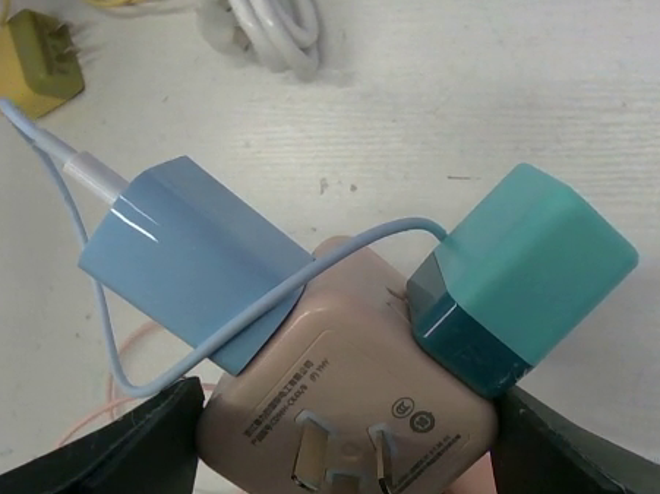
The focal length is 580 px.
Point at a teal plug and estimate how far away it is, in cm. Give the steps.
Location: (530, 263)
Edges: (436, 359), (587, 204)
Span in the image = √((587 − 436)² + (359 − 204)²) = 216 px
Actual span ≈ 4.4 cm
Depth = focal length × actual span / span in the image = 580 × 4.4 / 216 = 11.8 cm
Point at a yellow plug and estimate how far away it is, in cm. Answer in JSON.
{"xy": [28, 59], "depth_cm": 29.2}
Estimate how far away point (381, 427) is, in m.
0.131
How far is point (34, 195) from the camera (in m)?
0.342
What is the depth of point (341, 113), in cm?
25.7
